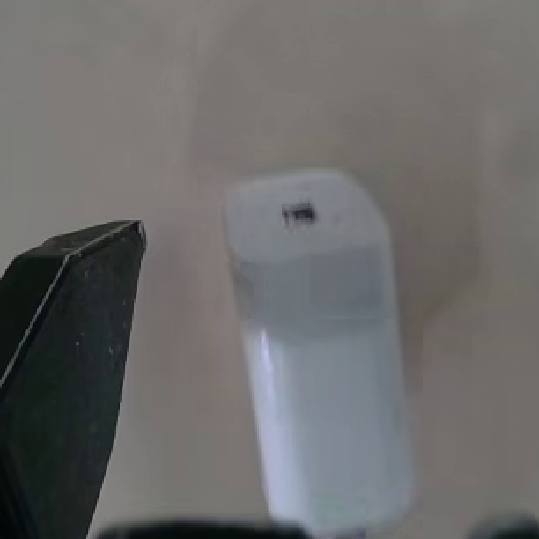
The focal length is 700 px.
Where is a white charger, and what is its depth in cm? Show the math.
Position in the image: (316, 346)
Endpoints: (297, 173), (353, 537)
Apparent size = √((353 − 297)² + (537 − 173)²) = 368 px
Actual size ≈ 6.0 cm
Depth = focal length × actual size / apparent size = 700 × 6.0 / 368 = 11.4 cm
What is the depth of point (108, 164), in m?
0.122
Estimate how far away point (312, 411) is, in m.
0.108
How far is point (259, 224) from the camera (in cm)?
11.3
